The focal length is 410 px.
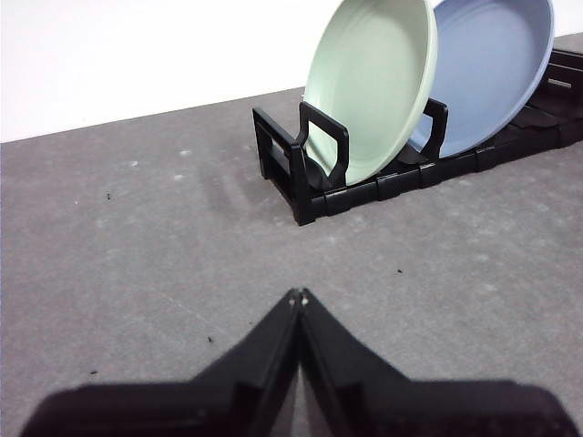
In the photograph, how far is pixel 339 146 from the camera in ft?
1.224

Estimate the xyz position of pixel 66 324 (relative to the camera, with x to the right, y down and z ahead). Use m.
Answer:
(-0.166, 0.075, 0.296)

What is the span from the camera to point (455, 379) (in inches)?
9.16

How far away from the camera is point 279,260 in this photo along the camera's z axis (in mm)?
337

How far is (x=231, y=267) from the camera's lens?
13.21 inches

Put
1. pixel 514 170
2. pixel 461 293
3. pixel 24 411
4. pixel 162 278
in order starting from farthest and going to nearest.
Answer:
pixel 514 170 → pixel 162 278 → pixel 461 293 → pixel 24 411

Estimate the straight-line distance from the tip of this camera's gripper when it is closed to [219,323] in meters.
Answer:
0.168

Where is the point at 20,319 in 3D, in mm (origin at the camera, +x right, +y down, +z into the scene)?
(-204, 73, 304)

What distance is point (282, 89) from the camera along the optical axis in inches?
29.01

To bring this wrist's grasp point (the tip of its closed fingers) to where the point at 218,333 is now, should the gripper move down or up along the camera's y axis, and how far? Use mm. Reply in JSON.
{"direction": "down", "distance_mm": 50}

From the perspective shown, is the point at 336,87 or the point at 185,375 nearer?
the point at 185,375

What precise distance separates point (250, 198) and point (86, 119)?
382 millimetres

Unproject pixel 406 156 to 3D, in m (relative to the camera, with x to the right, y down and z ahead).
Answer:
(0.108, -0.063, 0.415)

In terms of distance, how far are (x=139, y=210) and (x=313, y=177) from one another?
181 mm

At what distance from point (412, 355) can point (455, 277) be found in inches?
3.16

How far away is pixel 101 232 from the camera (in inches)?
15.53

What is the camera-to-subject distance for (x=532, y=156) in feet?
1.469

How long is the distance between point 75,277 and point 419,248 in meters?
0.281

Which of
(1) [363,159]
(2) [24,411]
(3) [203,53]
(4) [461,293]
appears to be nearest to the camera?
(2) [24,411]

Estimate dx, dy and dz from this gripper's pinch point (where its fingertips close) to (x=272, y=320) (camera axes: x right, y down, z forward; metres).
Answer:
(-0.007, -0.001, -0.026)

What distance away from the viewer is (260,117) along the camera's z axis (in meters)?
0.411

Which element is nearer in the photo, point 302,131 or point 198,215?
point 198,215

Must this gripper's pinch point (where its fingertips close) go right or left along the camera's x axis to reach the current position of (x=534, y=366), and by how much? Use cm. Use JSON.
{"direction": "right", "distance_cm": 13.4}

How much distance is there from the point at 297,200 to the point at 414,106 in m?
0.125

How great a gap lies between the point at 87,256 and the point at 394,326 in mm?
268

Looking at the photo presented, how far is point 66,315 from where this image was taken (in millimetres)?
304

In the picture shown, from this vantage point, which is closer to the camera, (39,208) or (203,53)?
(39,208)
